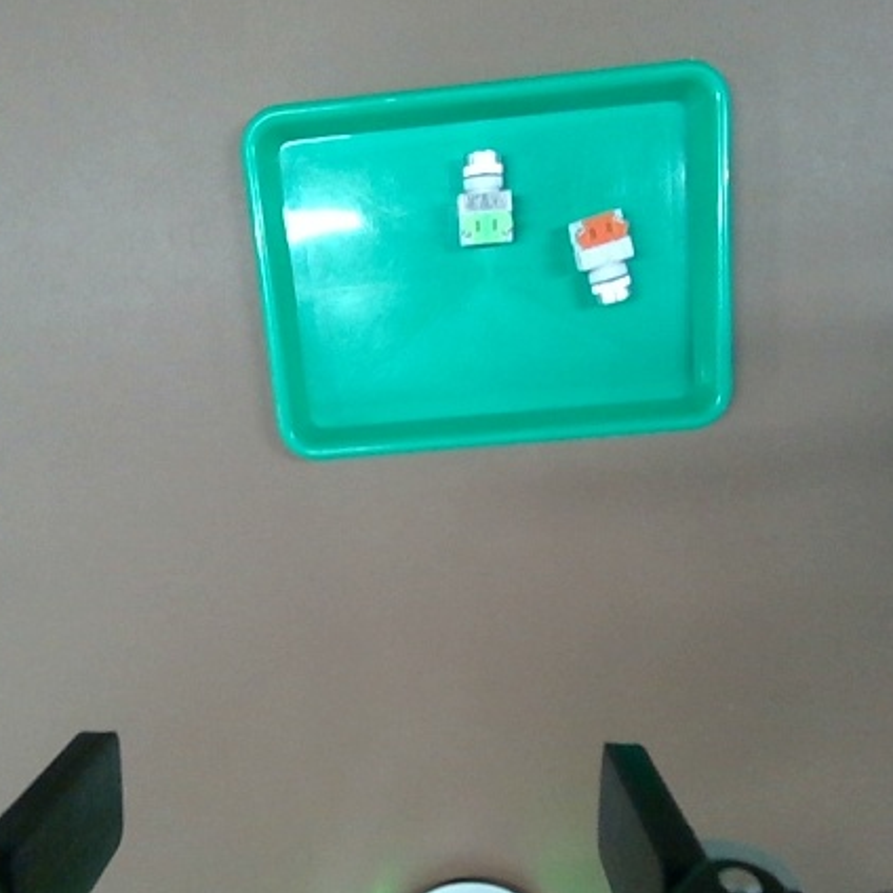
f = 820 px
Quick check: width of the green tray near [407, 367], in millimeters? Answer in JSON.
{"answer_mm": 337}
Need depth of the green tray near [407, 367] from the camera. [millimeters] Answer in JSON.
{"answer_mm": 626}
